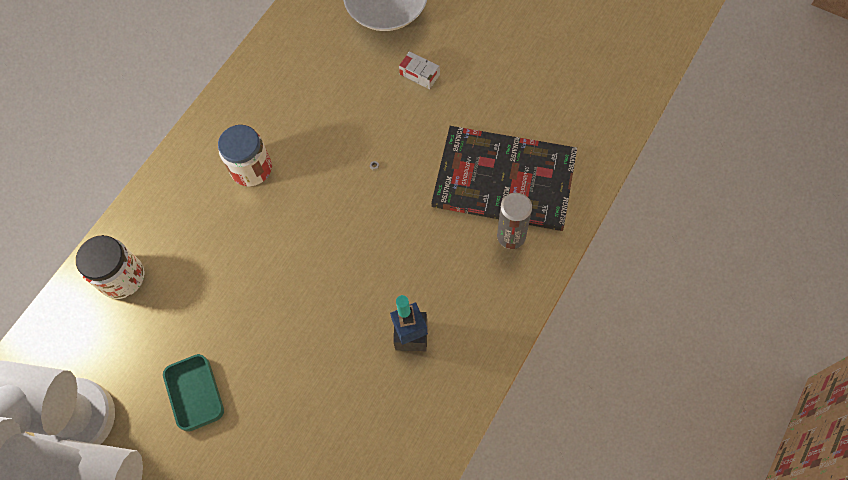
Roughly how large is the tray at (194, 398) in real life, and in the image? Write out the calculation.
Physical size ~ 12.0 cm
Edge pixels: (182, 360), (203, 425)
Size in pixels = sqrt((203 - 182)**2 + (425 - 360)**2) = 68 px
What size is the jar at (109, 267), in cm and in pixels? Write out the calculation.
Physical size ~ 12.3 cm
Edge pixels: (84, 242), (133, 291)
Size in pixels = sqrt((133 - 84)**2 + (291 - 242)**2) = 69 px
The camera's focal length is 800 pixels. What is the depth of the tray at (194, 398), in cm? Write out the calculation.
Distance = focal length * physical size / size in pixels = 800 * 12.0 / 68 = 141.2 cm
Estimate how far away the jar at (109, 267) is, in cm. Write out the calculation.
Distance = focal length * physical size / size in pixels = 800 * 12.3 / 69 = 142.6 cm
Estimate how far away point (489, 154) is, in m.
1.524
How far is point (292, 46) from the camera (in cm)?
165.7
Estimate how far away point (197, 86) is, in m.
2.625
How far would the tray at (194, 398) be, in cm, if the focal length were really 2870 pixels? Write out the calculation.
Distance = focal length * physical size / size in pixels = 2870 * 12.0 / 68 = 506.5 cm
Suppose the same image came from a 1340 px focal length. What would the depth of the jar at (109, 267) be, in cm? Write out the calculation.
Distance = focal length * physical size / size in pixels = 1340 * 12.3 / 69 = 238.9 cm
